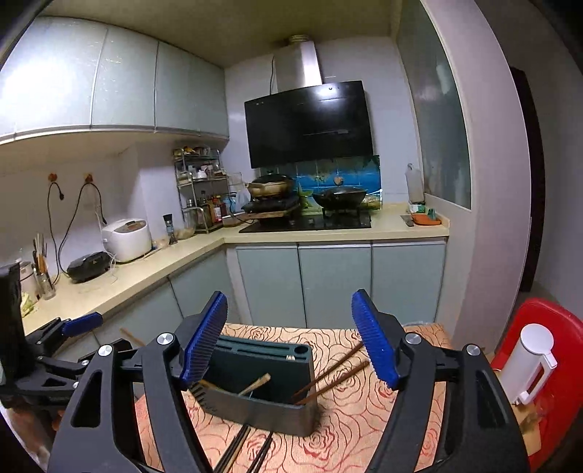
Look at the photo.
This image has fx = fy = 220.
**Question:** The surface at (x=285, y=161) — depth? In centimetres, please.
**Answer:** 144.7 centimetres

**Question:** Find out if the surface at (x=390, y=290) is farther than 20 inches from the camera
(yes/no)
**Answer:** Yes

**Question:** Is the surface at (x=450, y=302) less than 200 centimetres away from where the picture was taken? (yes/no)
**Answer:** Yes

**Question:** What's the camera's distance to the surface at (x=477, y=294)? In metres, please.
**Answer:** 0.632 metres

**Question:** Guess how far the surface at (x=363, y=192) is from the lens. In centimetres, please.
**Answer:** 116.2 centimetres

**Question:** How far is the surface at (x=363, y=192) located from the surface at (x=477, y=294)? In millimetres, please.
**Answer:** 789 millimetres

